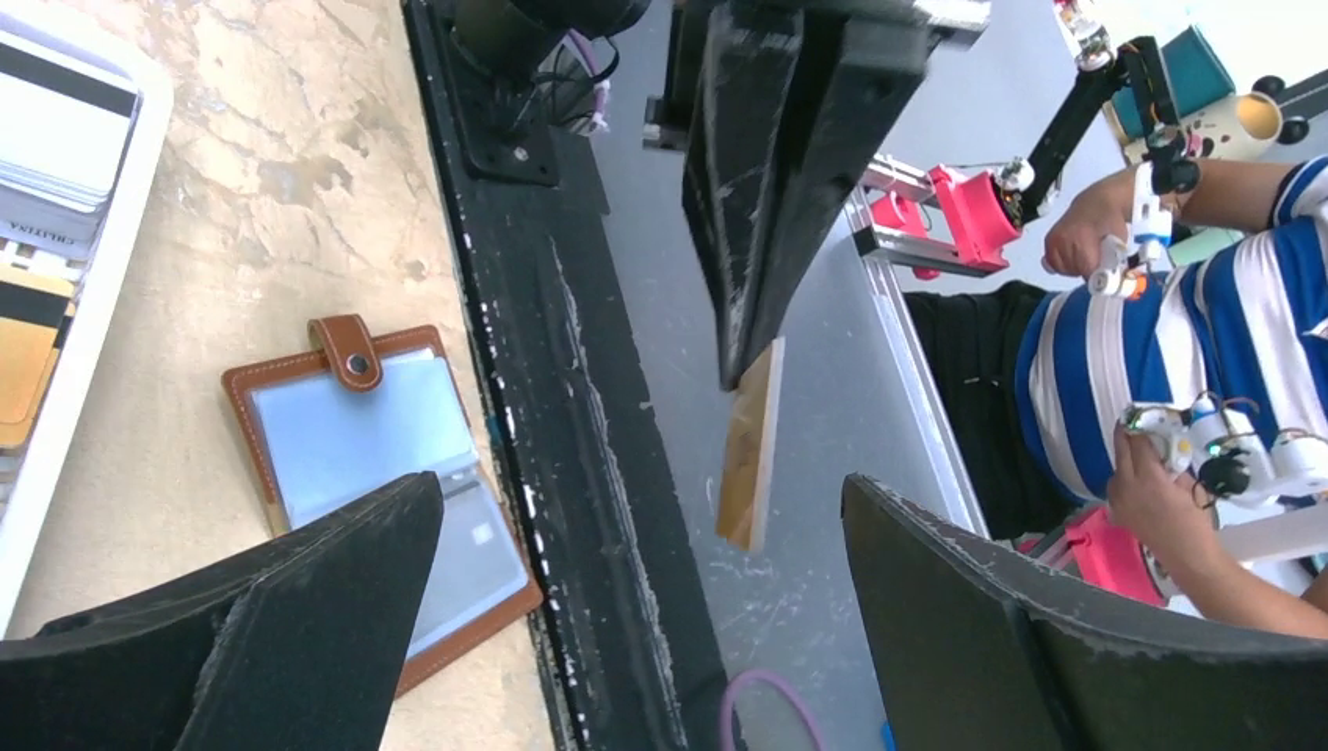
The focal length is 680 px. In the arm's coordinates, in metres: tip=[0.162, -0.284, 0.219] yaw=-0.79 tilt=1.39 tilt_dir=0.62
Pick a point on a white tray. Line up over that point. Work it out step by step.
White tray: pixel (66, 32)
Going straight down, the gripper lands at: (335, 611)
Error right in the image ≈ -0.156 m
Error up in the image ≈ 0.191 m
Image right, in the arm's axes = (cos(yaw), sin(yaw)) = (cos(-0.79), sin(-0.79)) = (0.704, -0.710)
Image up, in the arm's axes = (-sin(yaw), cos(yaw)) = (0.710, 0.704)
Move = error right × image right + error up × image up = -0.156 × (0.704, -0.710) + 0.191 × (0.710, 0.704) = (0.026, 0.245) m
Goal = tip + move = (0.162, -0.284) + (0.026, 0.245) = (0.188, -0.039) m
Distance to move = √(0.026² + 0.245²) = 0.246 m
Already lined up (within 0.02 m)? 0.246 ≥ 0.02, so no
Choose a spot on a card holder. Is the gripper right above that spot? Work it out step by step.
Card holder: pixel (348, 407)
Going straight down, the gripper lands at: (335, 611)
Error right in the image ≈ -0.018 m
Error up in the image ≈ 0.085 m
Image right, in the arm's axes = (cos(yaw), sin(yaw)) = (cos(-0.79), sin(-0.79)) = (0.704, -0.710)
Image up, in the arm's axes = (-sin(yaw), cos(yaw)) = (0.710, 0.704)
Move = error right × image right + error up × image up = -0.018 × (0.704, -0.710) + 0.085 × (0.710, 0.704) = (0.048, 0.073) m
Goal = tip + move = (0.162, -0.284) + (0.048, 0.073) = (0.210, -0.211) m
Distance to move = √(0.048² + 0.073²) = 0.087 m
Lined up (within 0.02 m)? 0.087 ≥ 0.02, so no
